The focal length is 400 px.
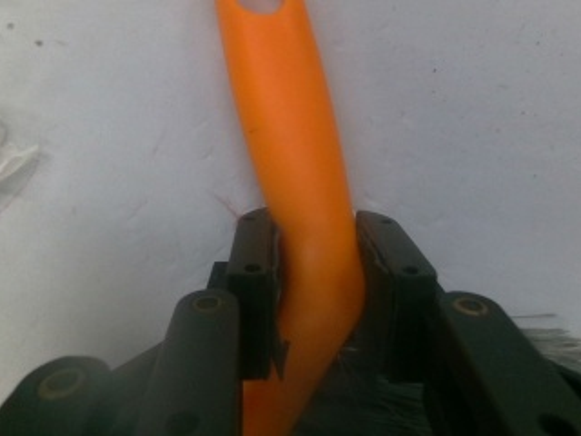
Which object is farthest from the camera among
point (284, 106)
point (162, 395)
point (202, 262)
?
point (202, 262)

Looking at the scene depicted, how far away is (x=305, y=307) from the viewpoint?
0.082 metres

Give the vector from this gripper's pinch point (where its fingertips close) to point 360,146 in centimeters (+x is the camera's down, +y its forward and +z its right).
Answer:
(-2.7, 0.1, 1.4)

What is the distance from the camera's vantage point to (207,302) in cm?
6.7

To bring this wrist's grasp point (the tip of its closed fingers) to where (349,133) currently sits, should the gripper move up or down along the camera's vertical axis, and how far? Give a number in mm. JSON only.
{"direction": "up", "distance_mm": 31}

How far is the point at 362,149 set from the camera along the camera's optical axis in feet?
0.372

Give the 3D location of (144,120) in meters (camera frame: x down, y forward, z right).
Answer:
(-0.028, 0.112, -0.042)

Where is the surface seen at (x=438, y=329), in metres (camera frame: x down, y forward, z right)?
(0.019, 0.067, 0.025)

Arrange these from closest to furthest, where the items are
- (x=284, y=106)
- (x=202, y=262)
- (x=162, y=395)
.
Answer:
1. (x=162, y=395)
2. (x=284, y=106)
3. (x=202, y=262)

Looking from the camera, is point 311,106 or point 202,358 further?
point 311,106

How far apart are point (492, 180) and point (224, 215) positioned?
0.252 ft

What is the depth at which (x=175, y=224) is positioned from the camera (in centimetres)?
10.9

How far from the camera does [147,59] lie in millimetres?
115

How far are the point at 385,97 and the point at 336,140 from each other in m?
0.038

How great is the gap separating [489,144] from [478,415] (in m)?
0.085

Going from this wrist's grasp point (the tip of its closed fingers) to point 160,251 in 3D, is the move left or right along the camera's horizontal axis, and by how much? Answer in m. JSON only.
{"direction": "left", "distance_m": 0.042}

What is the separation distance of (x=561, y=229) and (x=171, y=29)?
0.414 feet

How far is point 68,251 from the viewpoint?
0.108 metres

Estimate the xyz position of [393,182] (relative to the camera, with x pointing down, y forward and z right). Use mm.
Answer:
(-10, 113, 29)

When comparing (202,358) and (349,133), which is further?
(349,133)

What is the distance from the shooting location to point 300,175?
82mm

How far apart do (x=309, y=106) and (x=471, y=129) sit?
0.058m

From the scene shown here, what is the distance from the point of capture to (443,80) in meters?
0.116

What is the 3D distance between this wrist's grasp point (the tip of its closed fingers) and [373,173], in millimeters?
26

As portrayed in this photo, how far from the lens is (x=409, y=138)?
114 mm

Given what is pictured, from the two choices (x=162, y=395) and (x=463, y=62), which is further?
(x=463, y=62)

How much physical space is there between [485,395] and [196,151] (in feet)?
0.296
